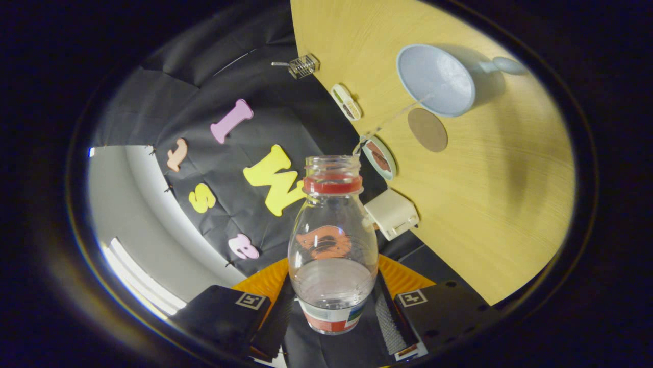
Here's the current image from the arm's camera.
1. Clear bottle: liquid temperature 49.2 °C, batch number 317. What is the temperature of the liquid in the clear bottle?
49.2 °C
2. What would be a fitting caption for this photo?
A gripper holds a clear bottle near a wooden surface and colorful letters.
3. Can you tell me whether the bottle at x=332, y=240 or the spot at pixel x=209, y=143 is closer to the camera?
bottle at x=332, y=240
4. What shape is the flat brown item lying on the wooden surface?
It is round, like a disc.
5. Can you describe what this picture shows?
A fisheye view shows a gripper with a partly filled clear bottle, a light blue cup or bowl on a pale wooden surface, and colorful letters on a black covering.
